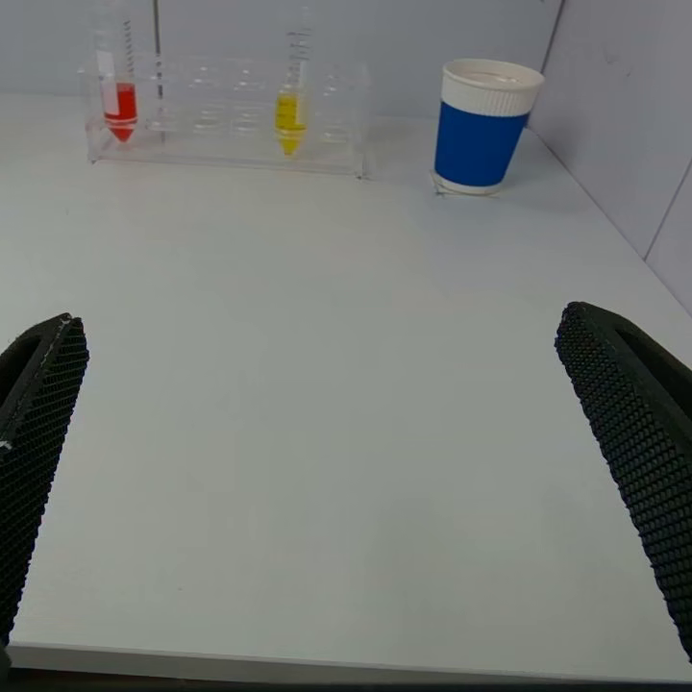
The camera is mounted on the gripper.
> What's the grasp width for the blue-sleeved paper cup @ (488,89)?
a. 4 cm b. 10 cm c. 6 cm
c
